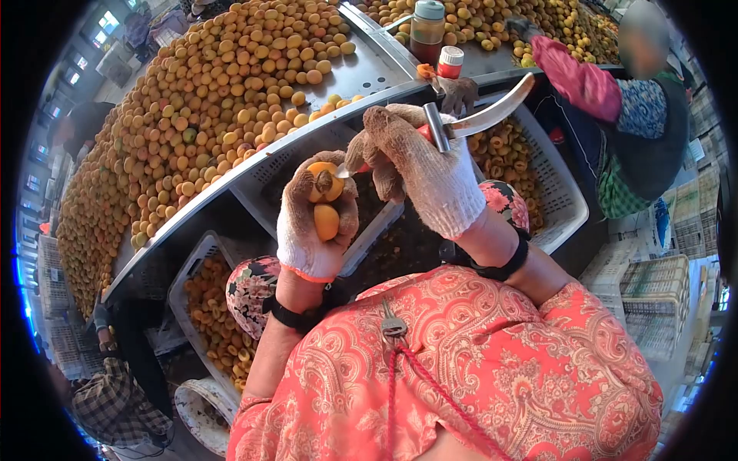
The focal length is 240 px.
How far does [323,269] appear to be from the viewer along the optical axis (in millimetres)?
247

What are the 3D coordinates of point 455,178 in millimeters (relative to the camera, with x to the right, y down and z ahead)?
(55, -34, 158)

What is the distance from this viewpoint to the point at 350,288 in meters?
0.808

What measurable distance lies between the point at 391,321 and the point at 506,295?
0.121m

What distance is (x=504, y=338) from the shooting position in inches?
6.36

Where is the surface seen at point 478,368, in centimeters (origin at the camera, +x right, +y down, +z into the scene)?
(7.7, 10.7, 14.2)

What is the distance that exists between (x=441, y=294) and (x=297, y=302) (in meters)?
0.152

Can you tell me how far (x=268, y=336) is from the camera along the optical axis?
0.795 feet

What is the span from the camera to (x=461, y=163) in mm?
159

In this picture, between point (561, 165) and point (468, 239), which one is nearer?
point (468, 239)

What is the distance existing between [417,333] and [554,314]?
0.153 metres

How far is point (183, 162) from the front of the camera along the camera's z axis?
1.486ft

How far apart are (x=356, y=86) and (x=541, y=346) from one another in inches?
23.89

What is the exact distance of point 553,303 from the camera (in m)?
0.201

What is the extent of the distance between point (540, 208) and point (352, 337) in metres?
0.884

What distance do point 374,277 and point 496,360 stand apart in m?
0.677

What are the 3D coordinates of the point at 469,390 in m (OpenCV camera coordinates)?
(0.071, 0.125, 0.138)

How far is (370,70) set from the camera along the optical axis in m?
0.533

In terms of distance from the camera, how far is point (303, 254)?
22.7cm
